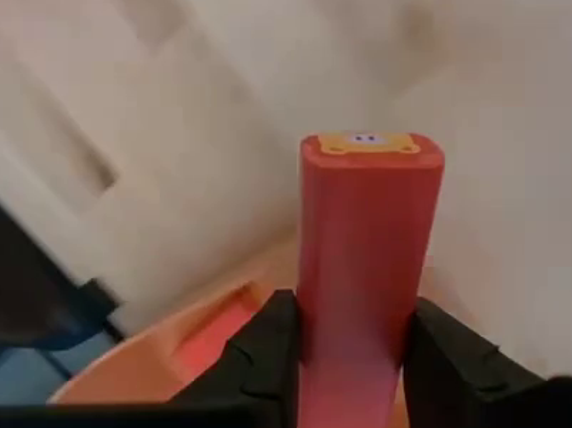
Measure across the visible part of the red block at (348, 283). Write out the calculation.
Actual span ≈ 2.2 cm
Opposite edges: (299, 282), (418, 285)
Span in the image = √((418 − 299)² + (285 − 282)²) = 119 px
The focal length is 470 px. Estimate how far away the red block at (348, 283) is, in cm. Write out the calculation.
Distance = focal length × actual span ÷ span in the image = 470 × 2.2 ÷ 119 = 8.7 cm
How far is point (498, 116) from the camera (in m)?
0.176
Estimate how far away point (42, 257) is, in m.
0.298
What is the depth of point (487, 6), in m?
0.160
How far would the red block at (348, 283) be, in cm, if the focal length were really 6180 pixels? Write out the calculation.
Distance = focal length × actual span ÷ span in the image = 6180 × 2.2 ÷ 119 = 114.3 cm
